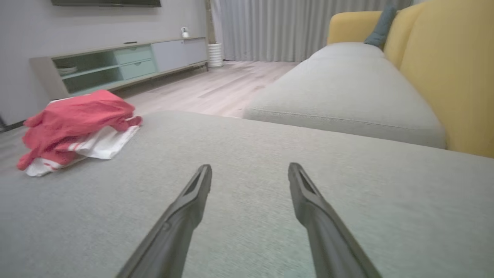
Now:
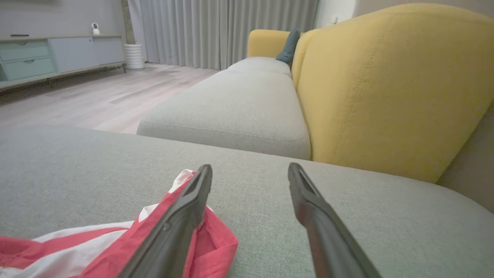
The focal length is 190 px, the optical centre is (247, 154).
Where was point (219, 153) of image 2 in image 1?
[355, 138]
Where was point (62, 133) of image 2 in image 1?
[192, 116]
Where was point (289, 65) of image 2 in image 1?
[381, 48]
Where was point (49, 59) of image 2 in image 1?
[152, 61]
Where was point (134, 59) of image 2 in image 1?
[215, 58]
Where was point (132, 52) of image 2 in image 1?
[213, 51]
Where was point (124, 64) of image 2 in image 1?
[206, 63]
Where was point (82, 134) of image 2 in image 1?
[210, 117]
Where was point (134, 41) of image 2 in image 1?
[215, 41]
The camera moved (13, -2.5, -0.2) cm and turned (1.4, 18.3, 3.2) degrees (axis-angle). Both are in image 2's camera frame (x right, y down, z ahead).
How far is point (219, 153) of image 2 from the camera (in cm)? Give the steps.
In image 1: (355, 138)
Lens distortion: small
With the camera's turn undone = (355, 138) rotated by (-1.4, -18.3, -3.2) degrees = (284, 141)
Parallax in x = 284 - 219 = 65 px
Pixels from centre = 284 - 247 = 37 px
Depth = (focal length × move right - pixels from centre × move ahead) / parallax = (190 × 13 - 37 × (-0.2)) / 65 = (2470 - (-7.4)) / 65 = 2477.4 / 65 = 38.1 cm
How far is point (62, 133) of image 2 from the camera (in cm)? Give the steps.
In image 1: (192, 116)
Lens distortion: too large to triangulate
Depth by eye ≈ 41.2 cm
